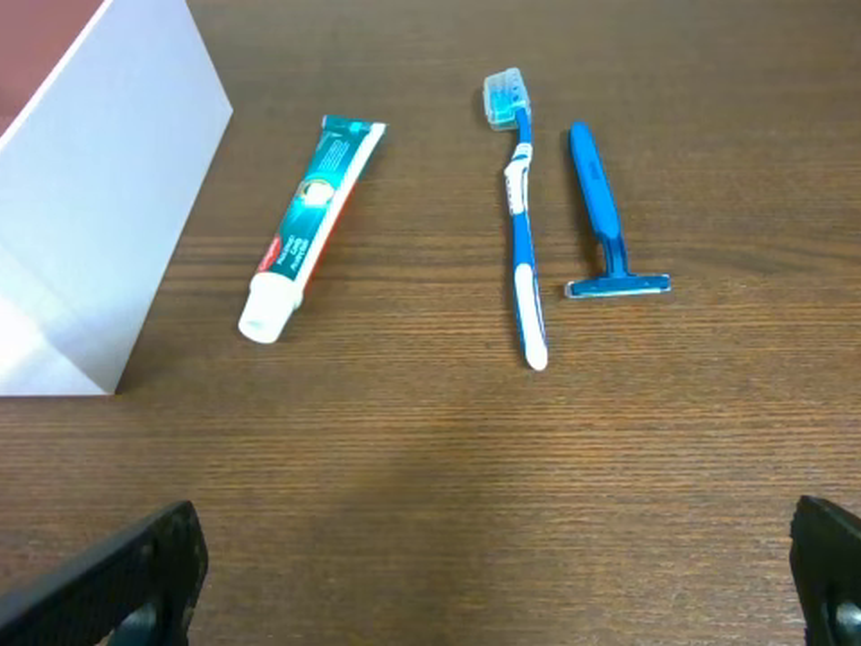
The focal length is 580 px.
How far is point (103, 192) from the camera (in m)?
0.227
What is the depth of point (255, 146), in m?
0.327
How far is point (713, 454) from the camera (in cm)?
21.2
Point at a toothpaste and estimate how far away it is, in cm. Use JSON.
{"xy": [350, 135], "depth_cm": 31.0}
